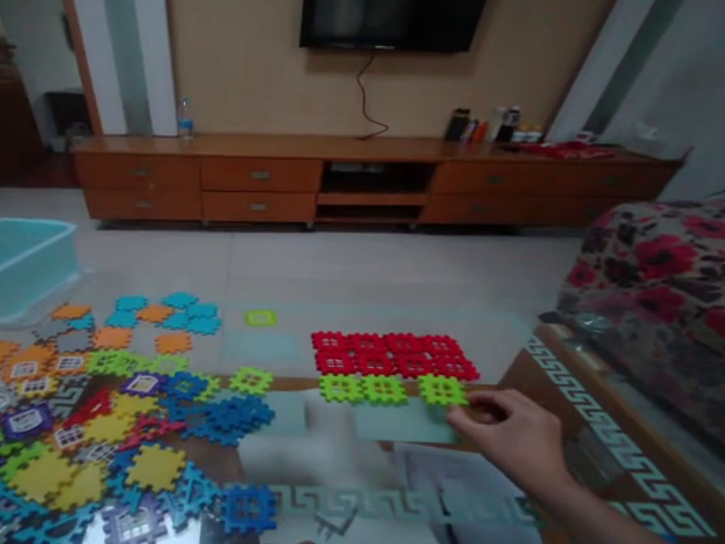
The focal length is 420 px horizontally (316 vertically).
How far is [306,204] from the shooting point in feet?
6.278

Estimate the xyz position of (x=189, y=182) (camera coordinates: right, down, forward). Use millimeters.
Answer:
(-747, -519, 1717)

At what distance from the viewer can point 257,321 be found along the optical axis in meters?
0.681

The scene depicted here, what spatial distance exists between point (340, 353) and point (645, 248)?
899 mm

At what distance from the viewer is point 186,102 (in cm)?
176.9

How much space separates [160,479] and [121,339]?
0.279 metres

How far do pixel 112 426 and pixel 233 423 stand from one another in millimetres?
138

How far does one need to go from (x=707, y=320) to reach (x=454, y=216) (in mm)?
1198

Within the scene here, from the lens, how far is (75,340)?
540mm

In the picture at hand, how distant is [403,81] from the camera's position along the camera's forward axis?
2.044 metres

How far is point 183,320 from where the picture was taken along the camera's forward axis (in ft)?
2.057

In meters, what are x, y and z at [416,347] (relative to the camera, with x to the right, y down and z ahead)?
(0.075, 0.150, 0.660)

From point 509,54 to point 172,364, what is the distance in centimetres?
229.5

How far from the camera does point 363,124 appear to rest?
2111 millimetres

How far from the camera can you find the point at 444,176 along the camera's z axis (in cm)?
192.9

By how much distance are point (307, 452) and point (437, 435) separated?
9.52 inches

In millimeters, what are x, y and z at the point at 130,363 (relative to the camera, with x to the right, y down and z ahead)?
(-314, 167, 514)

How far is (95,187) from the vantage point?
161.0 centimetres
